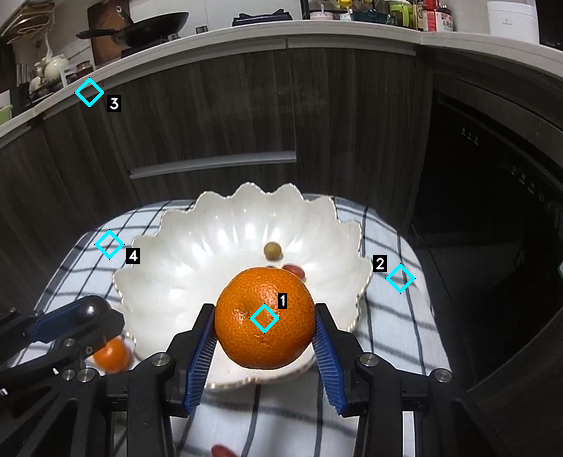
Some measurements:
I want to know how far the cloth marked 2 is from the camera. About 295 mm.
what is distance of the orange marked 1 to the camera Close to 95 mm.
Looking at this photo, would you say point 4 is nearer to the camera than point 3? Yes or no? yes
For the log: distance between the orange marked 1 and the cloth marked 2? Straight line: 254 mm.
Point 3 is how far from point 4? They're about 601 mm apart.
